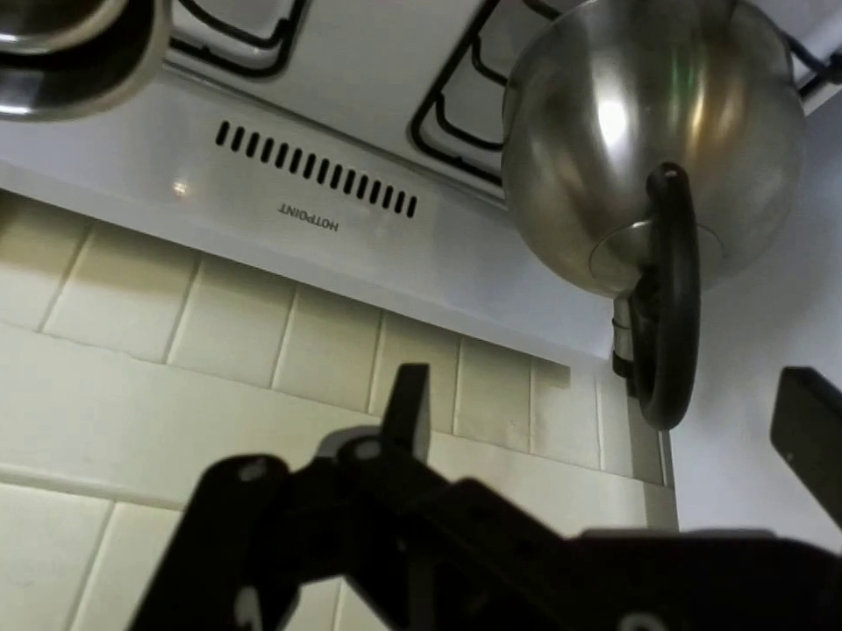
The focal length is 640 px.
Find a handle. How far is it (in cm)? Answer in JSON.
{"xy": [666, 292], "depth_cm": 30.6}
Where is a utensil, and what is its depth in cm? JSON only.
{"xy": [653, 115], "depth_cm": 34.0}
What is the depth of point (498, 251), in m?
0.556
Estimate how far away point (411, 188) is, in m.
0.526
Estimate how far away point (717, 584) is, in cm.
8.6
